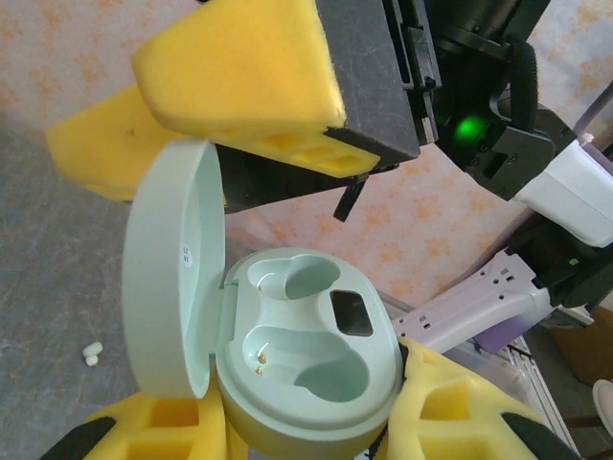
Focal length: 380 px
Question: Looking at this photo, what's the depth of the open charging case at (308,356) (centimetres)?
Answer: 8.1 centimetres, roughly.

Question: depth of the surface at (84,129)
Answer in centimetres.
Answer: Close to 11.1 centimetres.

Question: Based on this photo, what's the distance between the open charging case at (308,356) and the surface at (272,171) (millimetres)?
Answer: Roughly 97 millimetres.

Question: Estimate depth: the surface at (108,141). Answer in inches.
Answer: 4.6 inches.

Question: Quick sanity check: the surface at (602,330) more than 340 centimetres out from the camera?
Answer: no

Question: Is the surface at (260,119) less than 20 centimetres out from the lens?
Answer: yes

